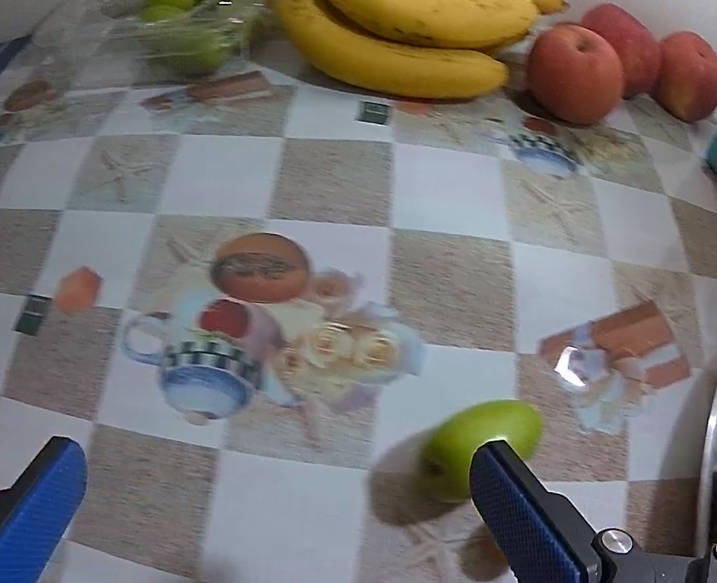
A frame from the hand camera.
How far does the surface at column 609, row 186 lie from the point of view of this shot? Report lengths in millimetres. Number only. -> 272
How far does the surface at column 188, row 288 lie from the point of view of this shot? Report lengths in millimetres. Number only. -> 227
How far does the surface at column 369, row 554 lie from the point of view of this shot? Report lengths in millimetres. Number only. -> 175
How far does the surface at column 380, row 504 lie from the point of view of this shot? Report lengths in millimetres. Number only. -> 186
How far does the surface at column 465, row 6 lie from the point of view of this shot? Report lengths in millimetres. Number only. -> 256
